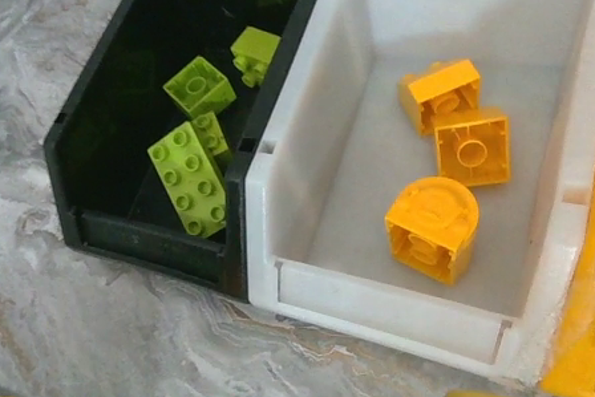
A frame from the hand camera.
Question: Quick one: is the lime green lego near (187, 170) under 1 cm wide?
A. Yes B. No
Answer: B

Question: Report the longest visible dimension of the lime green lego near (187, 170).
A. 1.9 cm B. 3.4 cm C. 6.2 cm D. 1.0 cm
Answer: C

Question: Depth of the green brick near (255, 47) from the viewer?
A. 44.5 cm B. 30.7 cm
Answer: B

